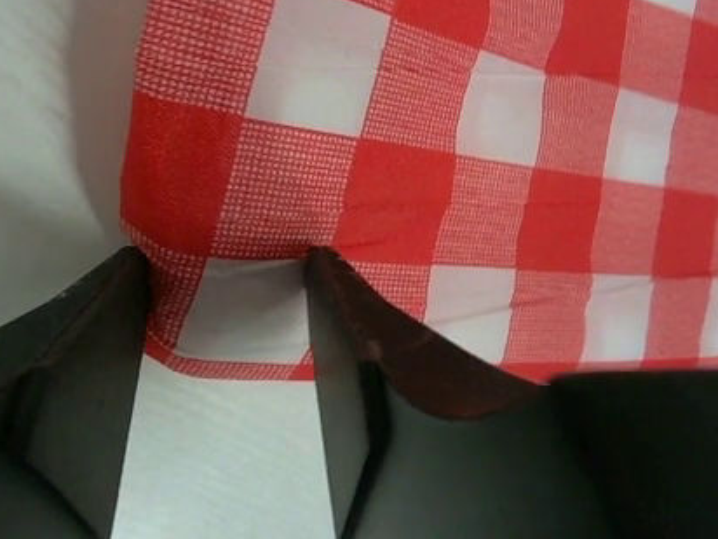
How much approach distance remains between the fingertips and the cloth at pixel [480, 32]? Use meters.
The cloth: 0.064 m.
What left-right shift would put the TCP in line with the cloth? Use meters.
It's 0.064 m right.
